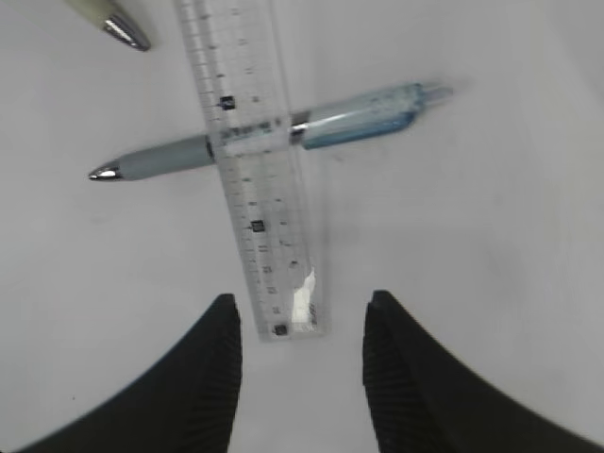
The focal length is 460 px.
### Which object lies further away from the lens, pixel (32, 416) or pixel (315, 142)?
pixel (32, 416)

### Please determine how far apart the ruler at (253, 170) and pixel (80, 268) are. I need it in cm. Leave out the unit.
9.6

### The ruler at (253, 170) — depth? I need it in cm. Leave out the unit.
18.9

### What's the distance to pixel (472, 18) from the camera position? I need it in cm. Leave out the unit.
17.2

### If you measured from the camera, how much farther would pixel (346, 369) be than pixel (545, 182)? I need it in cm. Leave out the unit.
2.8

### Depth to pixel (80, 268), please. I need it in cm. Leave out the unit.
21.3

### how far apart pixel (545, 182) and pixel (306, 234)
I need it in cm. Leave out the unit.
9.7

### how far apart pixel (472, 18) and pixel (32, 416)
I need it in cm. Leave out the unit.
27.4

